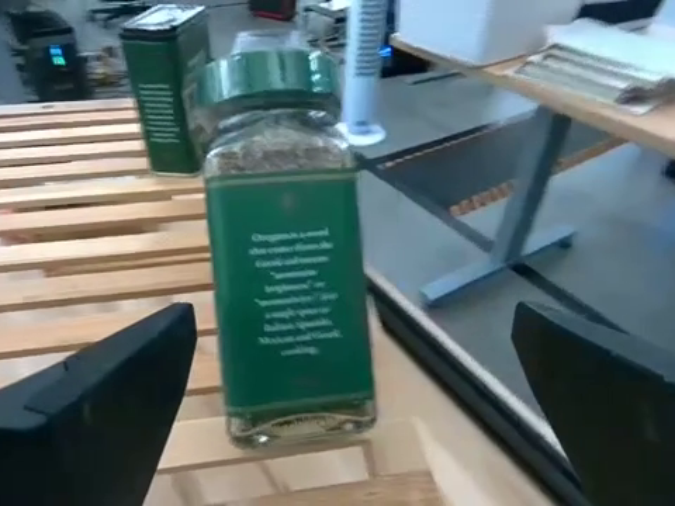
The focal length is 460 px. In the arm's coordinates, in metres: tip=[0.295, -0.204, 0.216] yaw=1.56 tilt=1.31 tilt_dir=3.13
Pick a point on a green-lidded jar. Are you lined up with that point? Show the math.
Green-lidded jar: at (286, 253)
Where the gripper would land if lowered straight down: (351, 387)
Offset right in the image ≈ -0.017 m
Offset up in the image ≈ 0.020 m
Image right, in the arm's axes = (cos(yaw), sin(yaw)) = (cos(1.56), sin(1.56)) = (0.011, 1.000)
Image up, in the arm's axes = (-sin(yaw), cos(yaw)) = (-1.000, 0.011)
Move = offset right × image right + offset up × image up = -0.017 × (0.011, 1.000) + 0.020 × (-1.000, 0.011) = (-0.020, -0.017) m
New position = tip + move = (0.295, -0.204) + (-0.020, -0.017) = (0.275, -0.221) m
Length of the move = √((-0.020)² + (-0.017)²) = 0.026 m
Lined up (within 0.02 m)? 0.026 ≥ 0.02, so no
